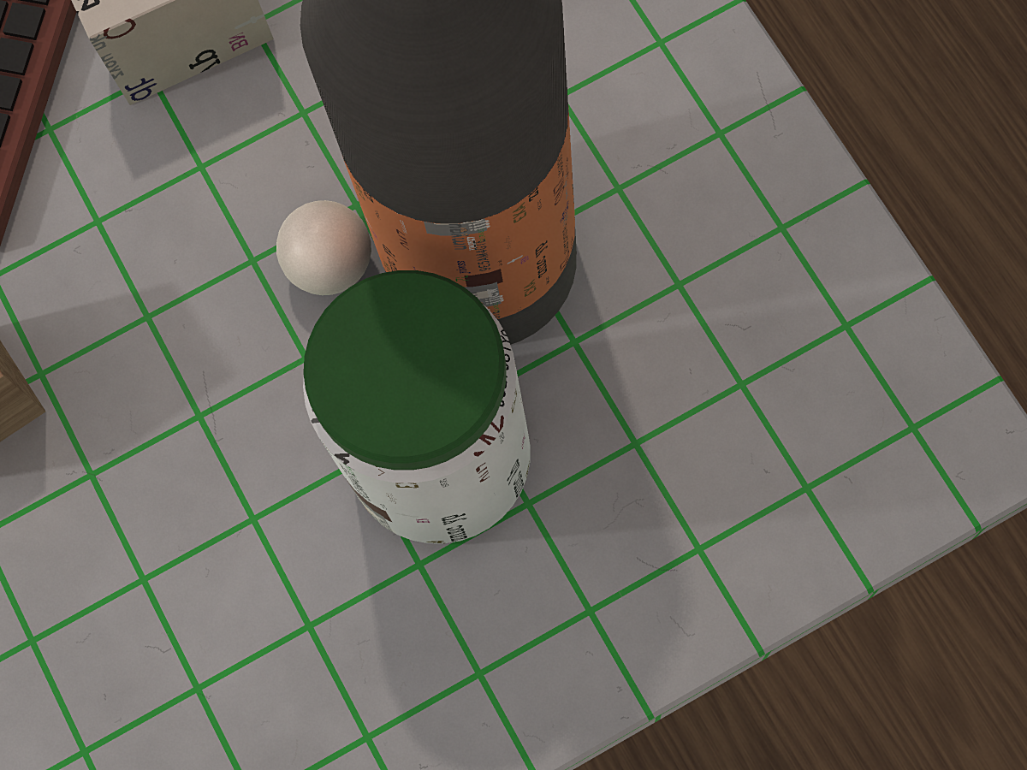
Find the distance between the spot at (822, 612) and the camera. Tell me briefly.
74.4 cm.

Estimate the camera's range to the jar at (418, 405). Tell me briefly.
63.0 cm or so.

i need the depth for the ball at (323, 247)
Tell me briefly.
Roughly 76.0 cm.

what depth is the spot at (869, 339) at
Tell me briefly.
Roughly 77.7 cm.

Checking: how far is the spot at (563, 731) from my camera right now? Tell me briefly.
Around 73.5 cm.

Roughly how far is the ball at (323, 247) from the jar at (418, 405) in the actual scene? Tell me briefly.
I get 15.4 cm.

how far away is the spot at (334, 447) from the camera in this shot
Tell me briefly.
Estimated at 64.6 cm.

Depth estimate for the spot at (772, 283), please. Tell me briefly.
Looks like 78.7 cm.

